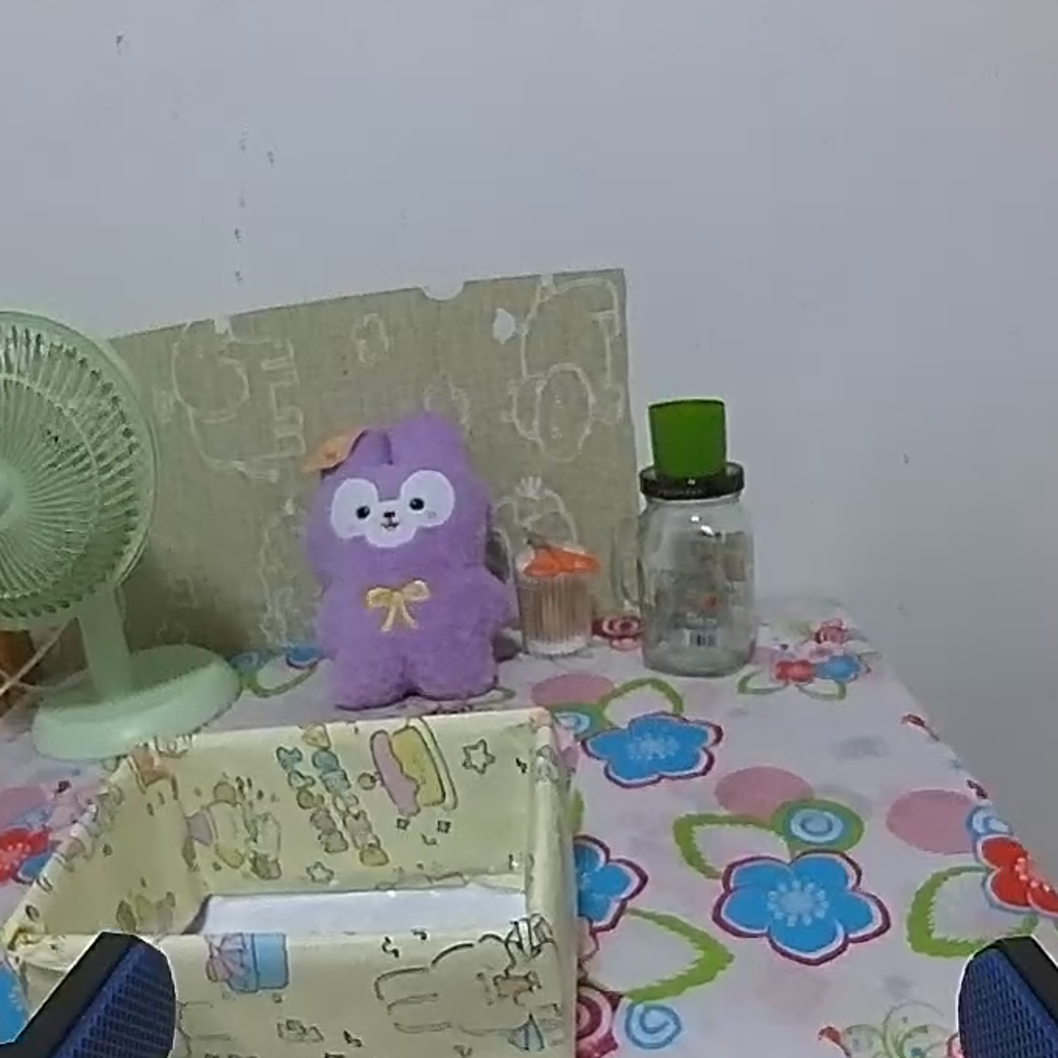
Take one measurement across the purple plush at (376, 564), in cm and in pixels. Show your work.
Physical span ≈ 12.6 cm
Edge pixels: (313, 572), (485, 551)
Apparent span = √((485 − 313)² + (572 − 551)²) = 173 px
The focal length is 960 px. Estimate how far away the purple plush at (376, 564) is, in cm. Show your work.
Depth = focal length × physical span ÷ apparent span = 960 × 12.6 ÷ 173 = 69.9 cm
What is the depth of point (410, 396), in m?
0.730
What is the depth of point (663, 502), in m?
0.634
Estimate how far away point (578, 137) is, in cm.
65.3
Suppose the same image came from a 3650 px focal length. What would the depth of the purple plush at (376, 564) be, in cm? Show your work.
Depth = focal length × physical span ÷ apparent span = 3650 × 12.6 ÷ 173 = 265.8 cm
